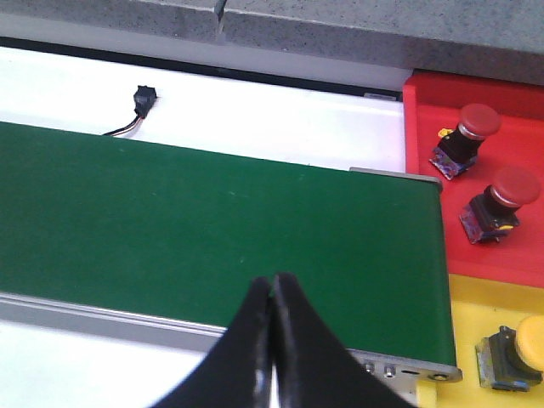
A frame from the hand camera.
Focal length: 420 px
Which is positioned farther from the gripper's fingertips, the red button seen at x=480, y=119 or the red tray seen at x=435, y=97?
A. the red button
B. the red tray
B. the red tray

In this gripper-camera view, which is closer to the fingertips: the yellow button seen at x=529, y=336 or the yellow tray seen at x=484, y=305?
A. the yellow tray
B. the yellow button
B. the yellow button

